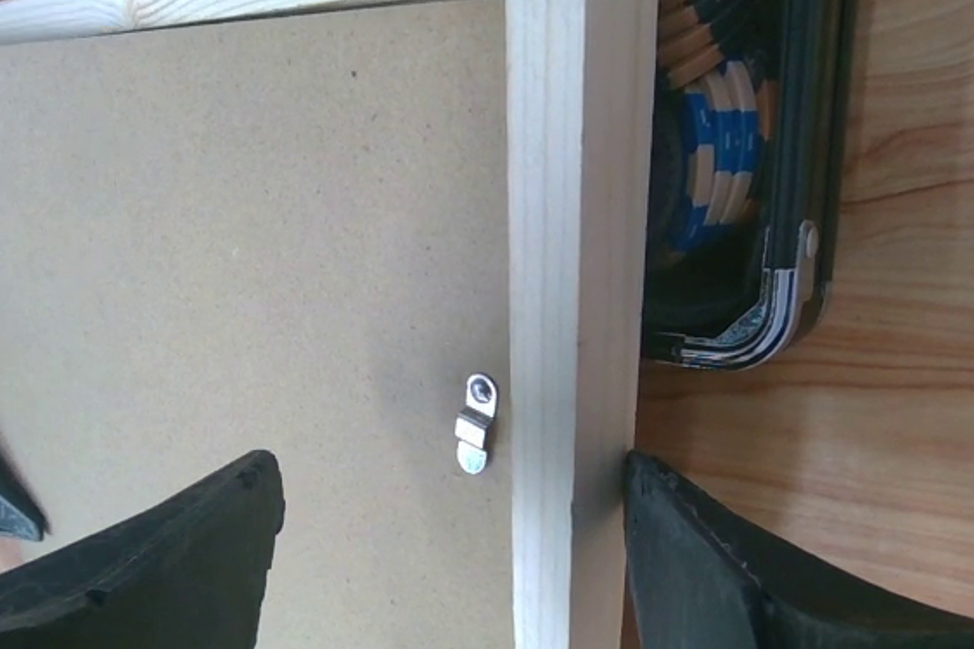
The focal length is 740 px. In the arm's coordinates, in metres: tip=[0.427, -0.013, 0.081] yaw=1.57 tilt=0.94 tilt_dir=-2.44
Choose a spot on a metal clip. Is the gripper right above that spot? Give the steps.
Metal clip: at (481, 393)
Where the gripper would land: (487, 455)
Offset right in the image ≈ -0.001 m
Offset up in the image ≈ 0.013 m
Image right, in the arm's axes = (cos(yaw), sin(yaw)) = (cos(1.57), sin(1.57)) = (0.001, 1.000)
Image up, in the arm's axes = (-sin(yaw), cos(yaw)) = (-1.000, 0.001)
Move = offset right × image right + offset up × image up = -0.001 × (0.001, 1.000) + 0.013 × (-1.000, 0.001) = (-0.013, -0.001) m
Target = tip + move = (0.427, -0.013) + (-0.013, -0.001) = (0.414, -0.014) m
Length of the move = √((-0.013)² + (-0.001)²) = 0.013 m
Lined up (within 0.02 m)? 0.013 < 0.02, so yes
